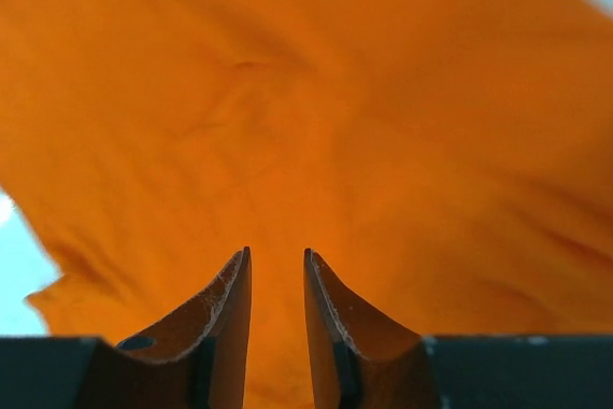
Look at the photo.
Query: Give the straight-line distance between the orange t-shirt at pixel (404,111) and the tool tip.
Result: 90 mm
